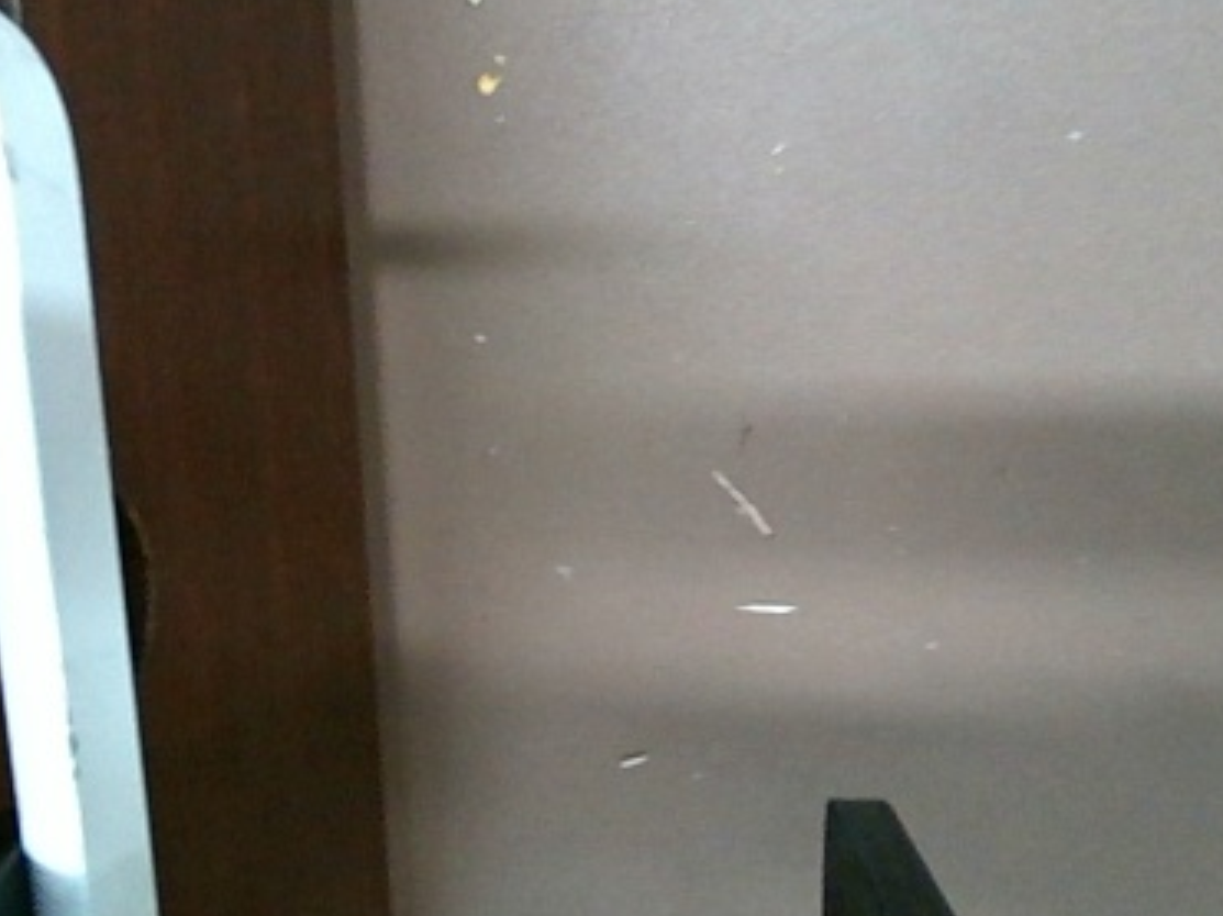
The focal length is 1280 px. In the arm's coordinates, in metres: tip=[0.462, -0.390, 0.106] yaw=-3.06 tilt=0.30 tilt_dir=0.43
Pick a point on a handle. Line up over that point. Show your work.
Handle: at (28, 469)
Going straight down, the gripper lands at: (631, 543)
Gap right in the image ≈ -0.028 m
Gap up in the image ≈ 0.059 m
Image right, in the arm's axes = (cos(yaw), sin(yaw)) = (cos(-3.06), sin(-3.06)) = (-0.997, -0.082)
Image up, in the arm's axes = (-sin(yaw), cos(yaw)) = (0.082, -0.997)
Move = gap right * image right + gap up * image up = -0.028 * (-0.997, -0.082) + 0.059 * (0.082, -0.997) = (0.033, -0.057) m
New position = tip + move = (0.462, -0.390) + (0.033, -0.057) = (0.495, -0.447) m
Distance to move = sqrt(0.033^2 + (-0.057)^2) = 0.066 m
Lined up before moving (within 0.02 m)? 0.066 >= 0.02, so no
